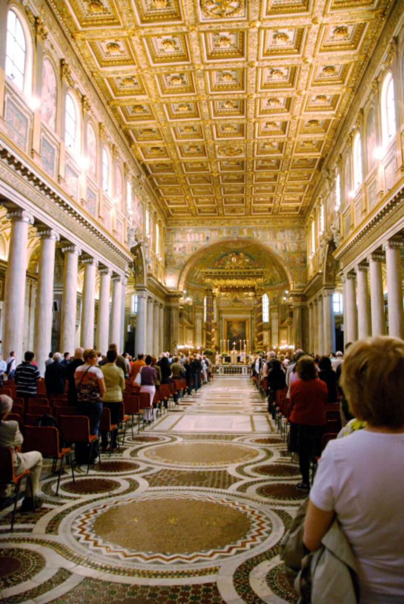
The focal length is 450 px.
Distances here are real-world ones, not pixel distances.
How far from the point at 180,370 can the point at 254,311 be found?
28.0 meters

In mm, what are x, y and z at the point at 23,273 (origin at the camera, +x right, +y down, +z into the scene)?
(-4988, -803, 12680)

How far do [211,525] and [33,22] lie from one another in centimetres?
1433

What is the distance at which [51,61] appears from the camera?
14641mm

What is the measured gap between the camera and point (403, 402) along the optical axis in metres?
1.67

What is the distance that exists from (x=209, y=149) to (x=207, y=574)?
23.5 m

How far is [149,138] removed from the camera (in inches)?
925

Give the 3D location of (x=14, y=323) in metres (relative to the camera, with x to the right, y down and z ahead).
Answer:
(-5.05, 0.59, 12.23)

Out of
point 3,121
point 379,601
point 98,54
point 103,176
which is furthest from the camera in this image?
point 103,176

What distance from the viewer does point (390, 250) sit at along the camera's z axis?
14.8 meters

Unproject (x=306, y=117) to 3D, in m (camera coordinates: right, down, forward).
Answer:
(4.84, -8.53, 21.02)

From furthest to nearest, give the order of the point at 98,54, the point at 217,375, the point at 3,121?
the point at 217,375 > the point at 98,54 > the point at 3,121

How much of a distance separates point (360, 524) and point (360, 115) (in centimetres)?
1954

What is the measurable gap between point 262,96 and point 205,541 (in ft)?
61.9

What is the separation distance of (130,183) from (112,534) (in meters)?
22.5

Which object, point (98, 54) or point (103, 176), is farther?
point (103, 176)

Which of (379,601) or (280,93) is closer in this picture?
(379,601)

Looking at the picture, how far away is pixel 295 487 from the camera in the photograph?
602 cm

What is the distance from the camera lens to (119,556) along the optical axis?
392 cm

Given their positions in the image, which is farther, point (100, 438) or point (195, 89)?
point (195, 89)

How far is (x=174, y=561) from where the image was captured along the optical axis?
3822 millimetres

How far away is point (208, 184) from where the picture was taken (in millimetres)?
29328

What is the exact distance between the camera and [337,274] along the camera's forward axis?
2470 centimetres
